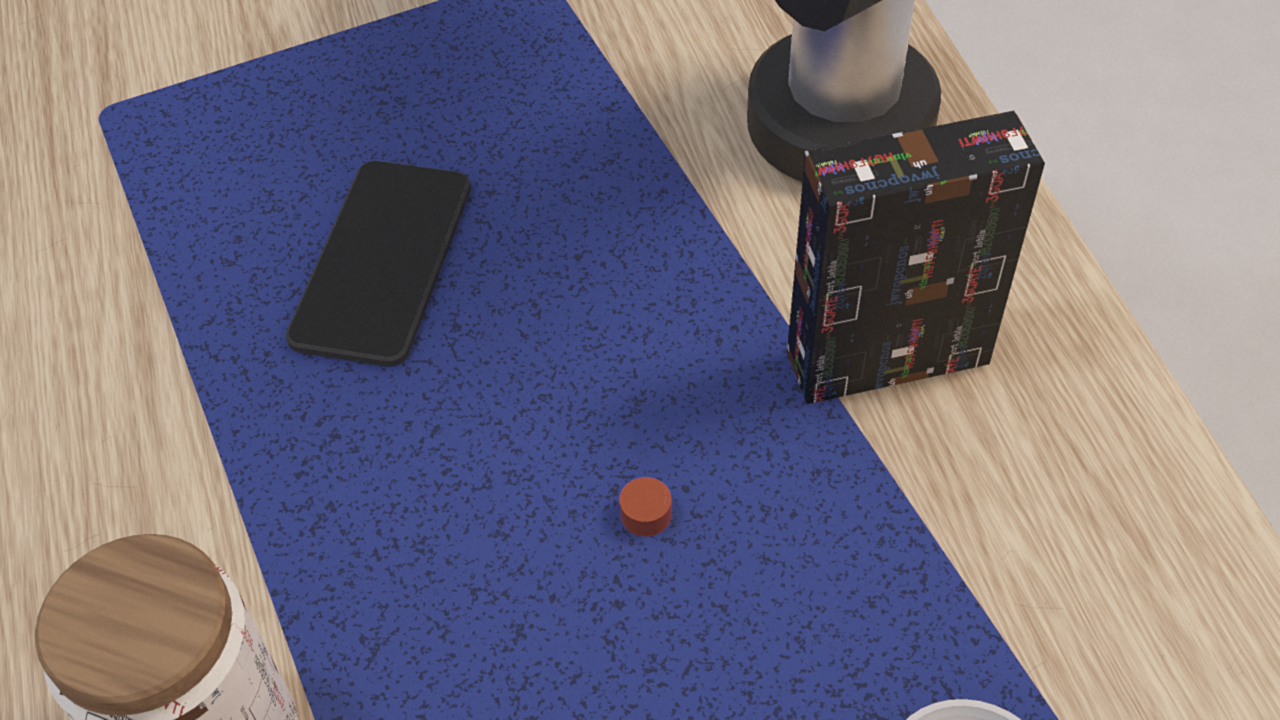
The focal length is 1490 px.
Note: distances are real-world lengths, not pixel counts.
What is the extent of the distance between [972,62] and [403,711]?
4.595ft

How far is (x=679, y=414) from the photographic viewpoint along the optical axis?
78.2cm

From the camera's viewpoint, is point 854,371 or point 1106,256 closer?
point 854,371

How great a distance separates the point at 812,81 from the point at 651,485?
0.864 ft

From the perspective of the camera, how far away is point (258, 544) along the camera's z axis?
741 millimetres

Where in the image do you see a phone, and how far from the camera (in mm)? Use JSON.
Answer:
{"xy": [379, 264], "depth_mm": 839}

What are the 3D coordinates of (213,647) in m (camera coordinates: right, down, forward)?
(-0.163, 0.110, 0.569)

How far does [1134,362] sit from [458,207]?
1.271 ft

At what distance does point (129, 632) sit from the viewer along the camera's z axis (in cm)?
57.0

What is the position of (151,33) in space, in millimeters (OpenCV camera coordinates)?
(-321, -214, 976)

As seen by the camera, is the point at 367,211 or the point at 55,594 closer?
the point at 55,594

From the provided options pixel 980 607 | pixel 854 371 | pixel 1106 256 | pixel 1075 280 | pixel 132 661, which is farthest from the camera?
pixel 1106 256

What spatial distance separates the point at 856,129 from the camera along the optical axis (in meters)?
0.858

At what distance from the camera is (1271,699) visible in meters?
0.681

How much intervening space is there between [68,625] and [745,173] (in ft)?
1.556

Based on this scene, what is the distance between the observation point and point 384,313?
81.7cm

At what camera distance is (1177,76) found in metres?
1.844

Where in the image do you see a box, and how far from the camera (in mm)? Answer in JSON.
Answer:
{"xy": [908, 253], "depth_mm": 702}

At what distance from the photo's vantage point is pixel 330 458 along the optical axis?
30.34 inches
